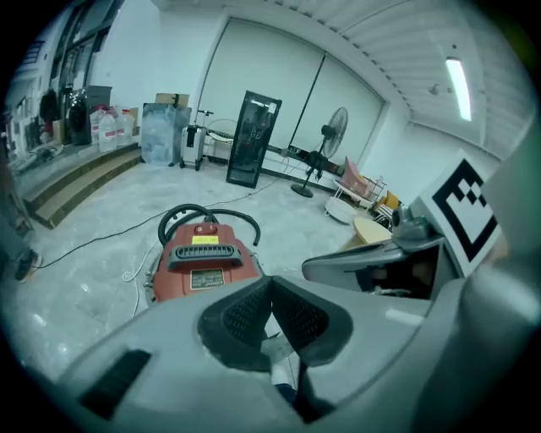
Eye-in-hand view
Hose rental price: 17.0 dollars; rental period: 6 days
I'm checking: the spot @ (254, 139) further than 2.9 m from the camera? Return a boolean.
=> False
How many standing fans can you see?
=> Just one.
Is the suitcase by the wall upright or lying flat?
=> The suitcase is standing upright.
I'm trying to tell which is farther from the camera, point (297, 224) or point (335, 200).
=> point (335, 200)
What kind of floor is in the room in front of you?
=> It is a shiny, pale grey floor.
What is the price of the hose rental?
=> 17.0 dollars
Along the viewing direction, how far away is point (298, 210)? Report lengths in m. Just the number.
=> 1.56
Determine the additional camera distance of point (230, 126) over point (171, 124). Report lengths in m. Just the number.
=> 0.76
